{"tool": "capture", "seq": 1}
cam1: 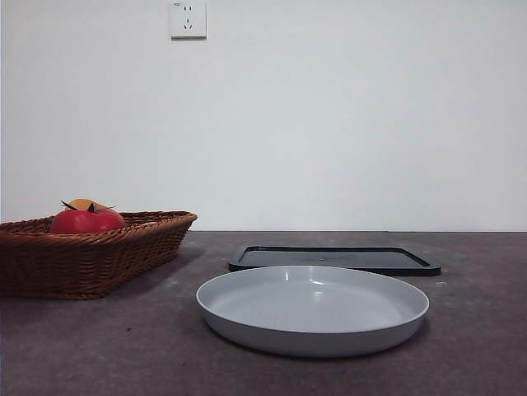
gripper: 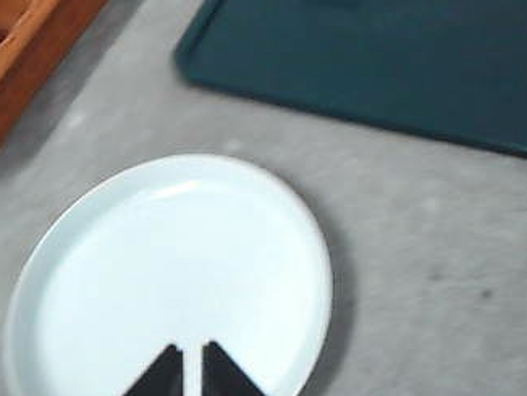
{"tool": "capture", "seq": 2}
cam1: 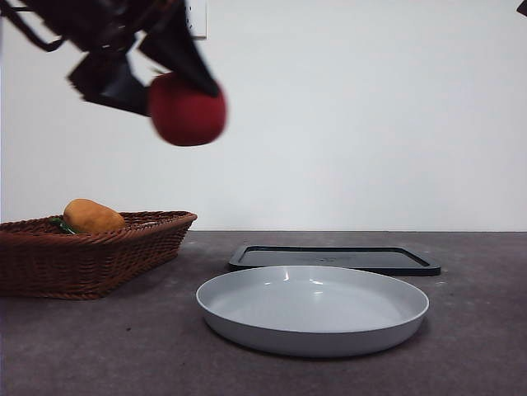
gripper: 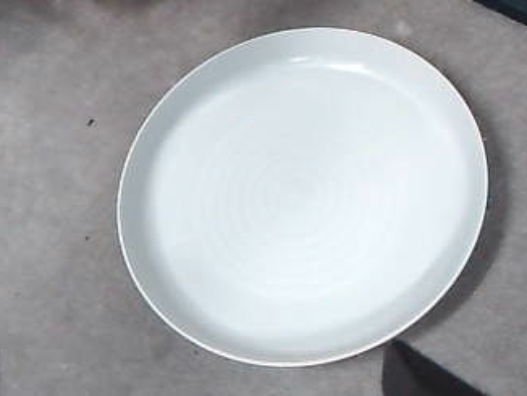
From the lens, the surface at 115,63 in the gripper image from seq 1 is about fifty-two centimetres away.
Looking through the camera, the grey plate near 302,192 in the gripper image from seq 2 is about thirty-eight centimetres away.
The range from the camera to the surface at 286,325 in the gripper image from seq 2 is thirty-five centimetres.
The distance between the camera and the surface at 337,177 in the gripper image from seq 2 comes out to thirty-eight centimetres.
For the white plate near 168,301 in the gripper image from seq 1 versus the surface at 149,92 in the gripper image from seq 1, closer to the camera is the white plate near 168,301 in the gripper image from seq 1.
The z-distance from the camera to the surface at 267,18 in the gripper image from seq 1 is forty-nine centimetres.
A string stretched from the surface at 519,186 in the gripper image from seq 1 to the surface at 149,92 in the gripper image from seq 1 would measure twenty-four centimetres.
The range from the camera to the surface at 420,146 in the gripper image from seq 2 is thirty-eight centimetres.
